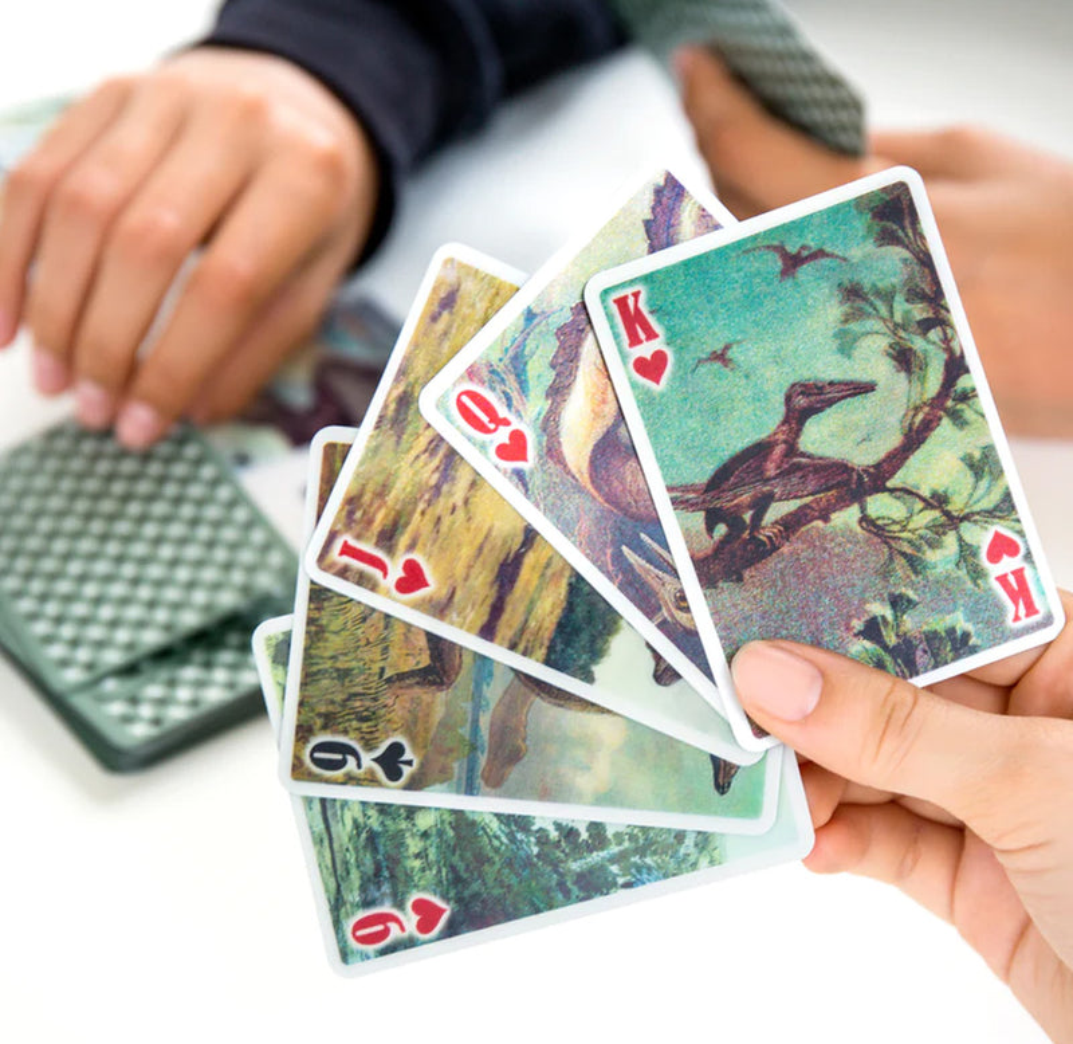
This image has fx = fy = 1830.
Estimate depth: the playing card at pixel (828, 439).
0.32m

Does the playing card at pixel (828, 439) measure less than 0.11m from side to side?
yes

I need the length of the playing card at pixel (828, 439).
0.09m

